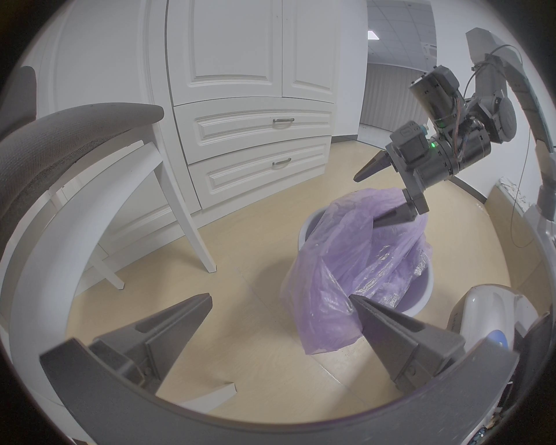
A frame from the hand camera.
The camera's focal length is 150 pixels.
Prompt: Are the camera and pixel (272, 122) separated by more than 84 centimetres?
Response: No.

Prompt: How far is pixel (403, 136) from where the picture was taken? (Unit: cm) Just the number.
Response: 11.9

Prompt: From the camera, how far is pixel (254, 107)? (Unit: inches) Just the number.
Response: 17.4

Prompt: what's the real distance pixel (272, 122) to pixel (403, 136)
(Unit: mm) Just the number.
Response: 523

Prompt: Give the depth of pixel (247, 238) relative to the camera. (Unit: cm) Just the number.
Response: 54.4

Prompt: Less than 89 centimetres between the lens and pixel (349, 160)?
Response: No.

